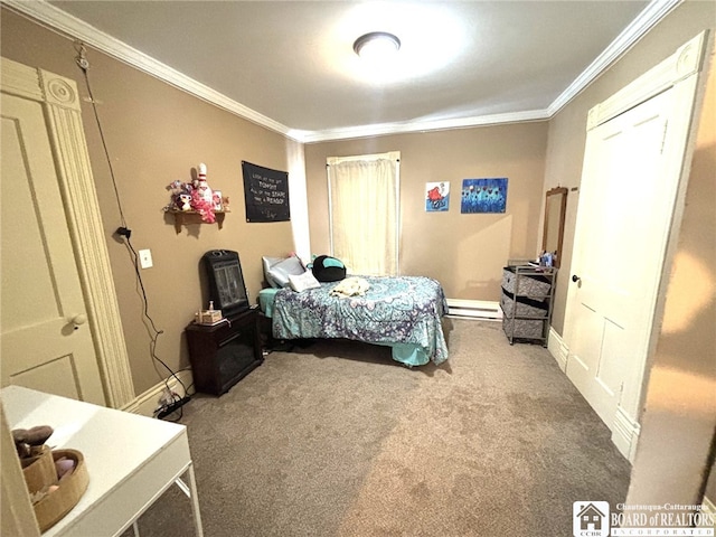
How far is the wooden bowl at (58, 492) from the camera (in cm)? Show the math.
Endpoints: (75, 449), (43, 532)
True size ≈ 20.0 cm
Size in pixels = sqrt((75 - 43)^2 + (532 - 449)^2) = 89 px
Focal length ≈ 290 px
Depth = focal length * true size / size in pixels = 290 * 20.0 / 89 = 65.2 cm
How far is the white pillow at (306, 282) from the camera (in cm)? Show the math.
Endpoints: (290, 286), (316, 278)
True size ≈ 30.4 cm
Size in pixels = sqrt((316 - 290)^2 + (286 - 278)^2) = 27 px
Depth = focal length * true size / size in pixels = 290 * 30.4 / 27 = 326.5 cm
